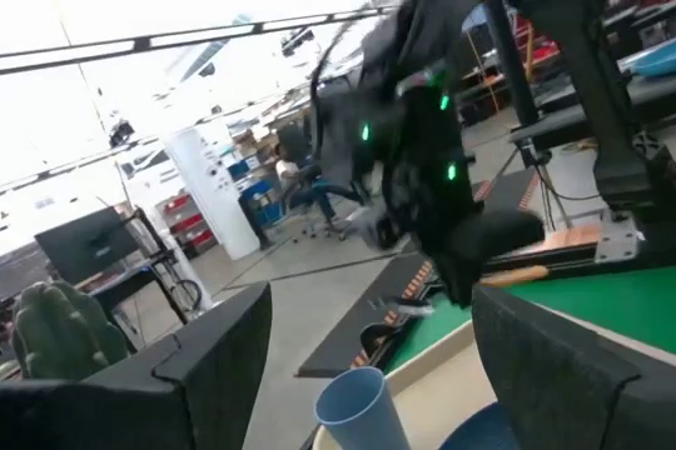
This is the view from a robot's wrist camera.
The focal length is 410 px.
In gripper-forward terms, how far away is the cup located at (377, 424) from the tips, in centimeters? 23.3 centimeters
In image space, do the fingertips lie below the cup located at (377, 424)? No
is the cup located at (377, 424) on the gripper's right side Yes
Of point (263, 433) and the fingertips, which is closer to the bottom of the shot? Point (263, 433)
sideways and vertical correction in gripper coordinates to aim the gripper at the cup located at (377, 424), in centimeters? 3.3 centimeters to the right and 28.3 centimeters down
